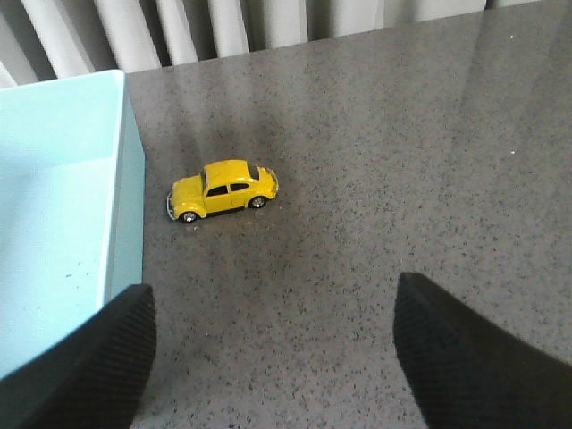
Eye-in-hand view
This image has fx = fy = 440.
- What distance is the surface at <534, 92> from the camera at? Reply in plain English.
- The camera sees the surface at <534, 92> at a depth of 54.6 cm.
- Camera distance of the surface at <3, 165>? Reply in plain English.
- The camera sees the surface at <3, 165> at a depth of 49.2 cm.
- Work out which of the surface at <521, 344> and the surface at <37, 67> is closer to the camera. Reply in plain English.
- In the comparison between the surface at <521, 344> and the surface at <37, 67>, the closer to the camera is the surface at <521, 344>.
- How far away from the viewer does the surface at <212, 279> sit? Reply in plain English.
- The camera's distance to the surface at <212, 279> comes out to 38.3 cm.
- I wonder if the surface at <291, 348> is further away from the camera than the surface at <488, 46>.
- no
